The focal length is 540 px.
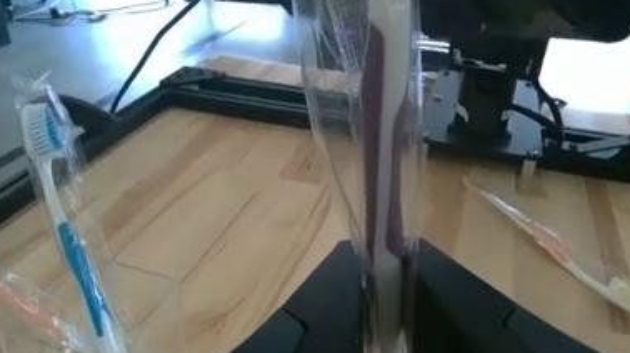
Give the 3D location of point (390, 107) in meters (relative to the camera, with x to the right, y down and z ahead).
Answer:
(0.012, -0.011, 0.086)

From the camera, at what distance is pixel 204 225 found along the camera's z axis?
1.488 ft

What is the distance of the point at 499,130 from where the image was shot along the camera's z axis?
55.2 cm

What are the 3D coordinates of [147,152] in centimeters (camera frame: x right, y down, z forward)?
(-17.0, -2.5, 55.7)

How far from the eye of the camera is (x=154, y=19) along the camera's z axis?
394.3 cm

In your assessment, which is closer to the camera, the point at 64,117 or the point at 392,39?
the point at 392,39

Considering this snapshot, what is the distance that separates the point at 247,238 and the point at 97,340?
0.585ft

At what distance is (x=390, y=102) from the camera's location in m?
0.086

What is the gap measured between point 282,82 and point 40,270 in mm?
388

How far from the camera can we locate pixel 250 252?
424 millimetres

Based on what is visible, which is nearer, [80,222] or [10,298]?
[10,298]

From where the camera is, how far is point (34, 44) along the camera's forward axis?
341.6 cm

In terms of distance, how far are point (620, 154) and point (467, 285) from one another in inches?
20.27

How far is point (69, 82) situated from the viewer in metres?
2.907

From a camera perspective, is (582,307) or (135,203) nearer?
(582,307)

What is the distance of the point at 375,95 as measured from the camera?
0.085 meters

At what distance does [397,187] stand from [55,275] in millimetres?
374
